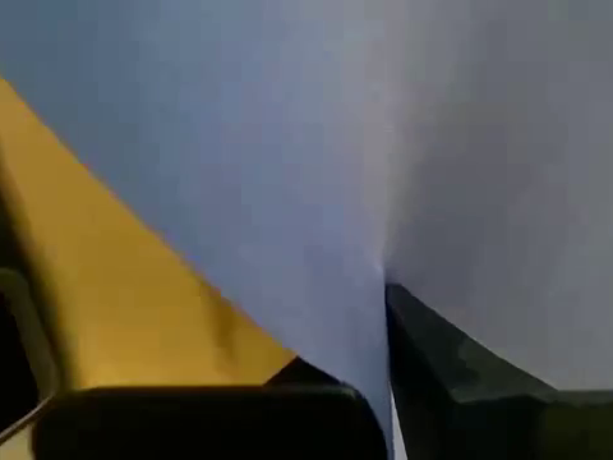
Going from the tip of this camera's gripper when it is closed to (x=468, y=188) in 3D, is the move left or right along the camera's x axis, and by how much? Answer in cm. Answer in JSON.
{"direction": "right", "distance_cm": 2.5}

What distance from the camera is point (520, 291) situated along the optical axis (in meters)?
0.12

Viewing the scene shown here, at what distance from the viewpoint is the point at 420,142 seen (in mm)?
113

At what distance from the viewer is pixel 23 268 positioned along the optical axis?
130 millimetres

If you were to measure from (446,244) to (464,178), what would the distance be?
1.9 centimetres

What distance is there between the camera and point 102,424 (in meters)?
0.04

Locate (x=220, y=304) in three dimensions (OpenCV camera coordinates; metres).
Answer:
(-0.023, 0.020, 0.116)

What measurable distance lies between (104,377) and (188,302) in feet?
0.14

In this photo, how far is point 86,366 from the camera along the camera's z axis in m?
0.13

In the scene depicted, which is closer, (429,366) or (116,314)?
(429,366)

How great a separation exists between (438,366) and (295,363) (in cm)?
2.2

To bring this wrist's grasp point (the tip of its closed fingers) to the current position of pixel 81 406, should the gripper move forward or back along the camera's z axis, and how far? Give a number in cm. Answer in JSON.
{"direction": "back", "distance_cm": 7.2}

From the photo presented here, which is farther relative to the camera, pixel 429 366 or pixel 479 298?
pixel 479 298

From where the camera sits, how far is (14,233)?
0.13 m

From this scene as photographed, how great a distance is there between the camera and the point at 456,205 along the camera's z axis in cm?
11.4

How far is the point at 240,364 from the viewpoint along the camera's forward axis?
0.12 meters

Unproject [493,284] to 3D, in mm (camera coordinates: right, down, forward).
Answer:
(54, 16, 115)

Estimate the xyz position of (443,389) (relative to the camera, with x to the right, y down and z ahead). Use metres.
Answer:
(0.020, 0.023, 0.058)

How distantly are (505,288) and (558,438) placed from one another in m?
0.09

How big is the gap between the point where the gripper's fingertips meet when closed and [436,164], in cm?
4.1

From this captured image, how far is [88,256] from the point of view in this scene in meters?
0.12

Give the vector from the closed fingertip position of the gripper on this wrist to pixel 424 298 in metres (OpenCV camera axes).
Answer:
(0.014, 0.001, 0.010)

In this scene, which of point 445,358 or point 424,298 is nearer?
point 445,358

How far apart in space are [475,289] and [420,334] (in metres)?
0.05

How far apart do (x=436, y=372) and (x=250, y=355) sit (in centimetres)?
6.8
